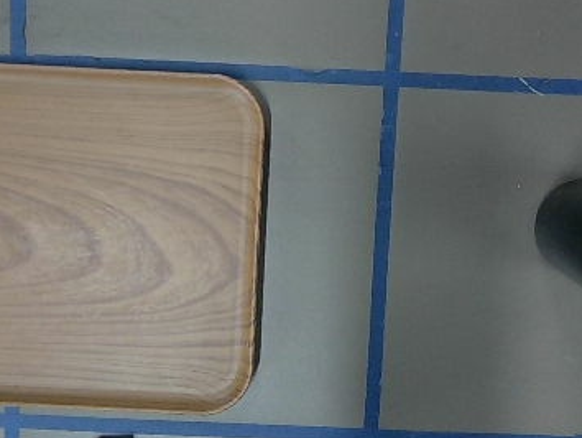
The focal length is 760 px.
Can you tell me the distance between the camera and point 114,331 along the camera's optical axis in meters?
0.52

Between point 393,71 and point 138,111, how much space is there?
0.17 meters

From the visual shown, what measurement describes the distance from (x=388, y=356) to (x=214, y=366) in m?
0.12

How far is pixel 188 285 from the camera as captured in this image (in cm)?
51.2

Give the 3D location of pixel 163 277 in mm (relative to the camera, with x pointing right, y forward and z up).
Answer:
(-85, 511, -39)

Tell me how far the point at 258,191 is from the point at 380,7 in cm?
14.3

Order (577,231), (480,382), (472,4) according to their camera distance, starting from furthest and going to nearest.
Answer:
(480,382) > (472,4) > (577,231)

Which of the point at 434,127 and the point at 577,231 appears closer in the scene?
the point at 577,231

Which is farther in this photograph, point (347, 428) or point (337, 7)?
point (347, 428)

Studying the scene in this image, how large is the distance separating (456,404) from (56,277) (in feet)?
0.92

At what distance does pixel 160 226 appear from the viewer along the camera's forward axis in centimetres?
50.7

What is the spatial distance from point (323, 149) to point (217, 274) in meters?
0.11

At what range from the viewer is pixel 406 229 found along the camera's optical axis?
0.51 meters

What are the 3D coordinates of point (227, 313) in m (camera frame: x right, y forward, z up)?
(-0.042, 0.514, -0.063)

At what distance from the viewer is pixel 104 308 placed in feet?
1.69

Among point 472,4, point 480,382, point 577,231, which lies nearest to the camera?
point 577,231

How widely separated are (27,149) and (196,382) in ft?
0.63

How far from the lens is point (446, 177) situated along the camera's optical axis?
50.2cm

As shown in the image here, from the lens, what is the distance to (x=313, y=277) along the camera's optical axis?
51.2 centimetres

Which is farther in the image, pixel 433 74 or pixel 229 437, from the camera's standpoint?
pixel 229 437

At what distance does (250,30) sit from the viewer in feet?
1.61

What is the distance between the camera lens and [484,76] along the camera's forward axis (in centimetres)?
49.3

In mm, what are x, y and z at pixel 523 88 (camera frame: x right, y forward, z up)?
(153, 494, 86)
